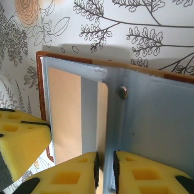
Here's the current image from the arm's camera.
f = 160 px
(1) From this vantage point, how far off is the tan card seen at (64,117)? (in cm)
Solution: 11.1
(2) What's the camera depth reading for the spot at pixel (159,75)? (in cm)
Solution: 6.8
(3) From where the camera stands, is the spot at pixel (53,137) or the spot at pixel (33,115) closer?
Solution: spot at pixel (53,137)
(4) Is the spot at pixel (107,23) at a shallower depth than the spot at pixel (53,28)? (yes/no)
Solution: yes
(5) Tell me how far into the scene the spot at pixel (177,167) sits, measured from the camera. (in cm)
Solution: 6.9
